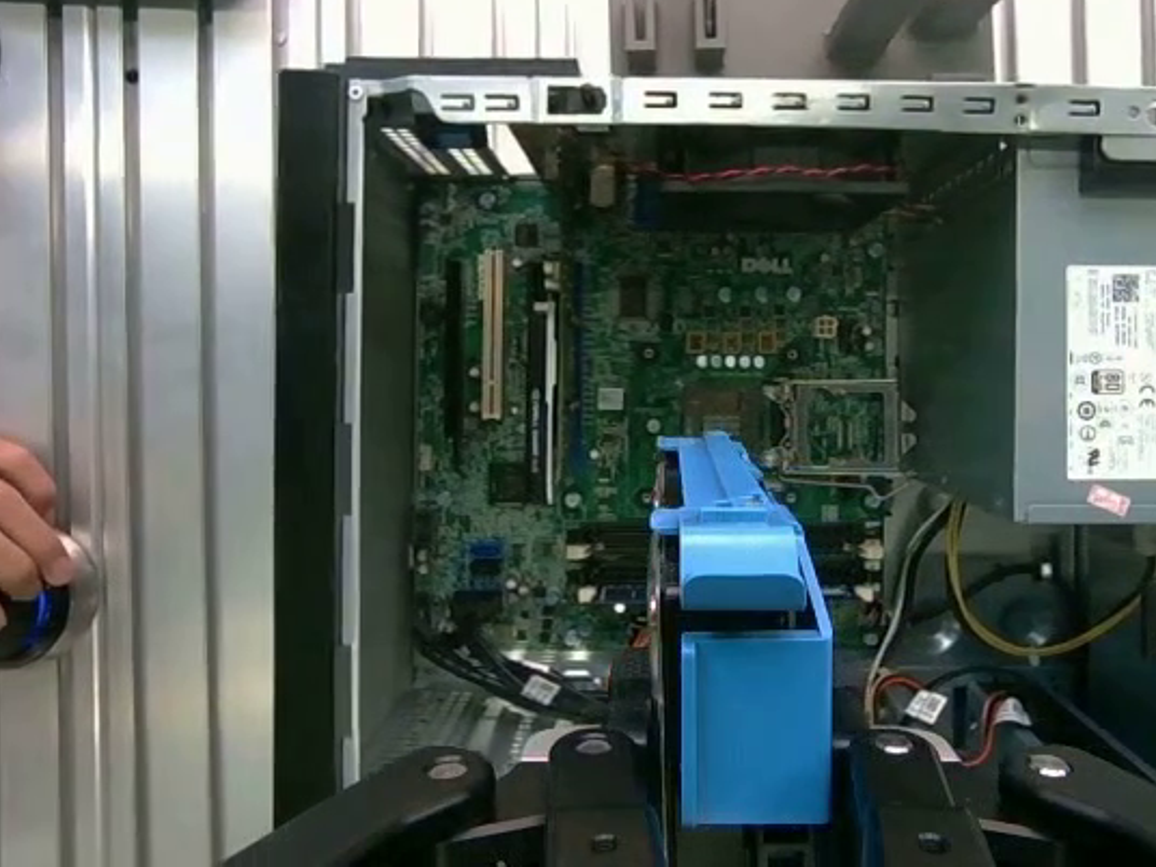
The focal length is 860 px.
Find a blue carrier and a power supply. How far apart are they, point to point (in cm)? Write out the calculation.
Blue carrier: pixel (740, 652), depth ≈ 11.8 cm
Power supply: pixel (1088, 352), depth ≈ 30.9 cm
Offset in the image plane ≈ 14.8 cm
Depth offset = 30.9 - 11.8 = 19.1 cm
Total distance = √(offset in the image plane² + depth offset²) = √(14.8² + 19.1²) = 24.2 cm
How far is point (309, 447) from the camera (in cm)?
28.6
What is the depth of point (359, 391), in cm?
29.1
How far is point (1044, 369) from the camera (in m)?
0.308
